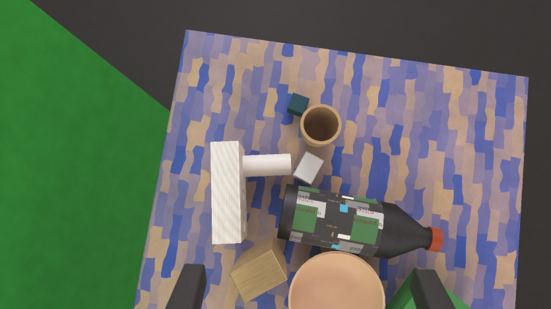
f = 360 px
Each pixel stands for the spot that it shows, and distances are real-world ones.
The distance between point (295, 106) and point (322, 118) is 4.0 cm.
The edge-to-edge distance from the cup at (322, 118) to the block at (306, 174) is 0.9 cm.
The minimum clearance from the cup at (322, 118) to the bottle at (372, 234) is 5.3 cm.
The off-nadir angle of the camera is 7 degrees.
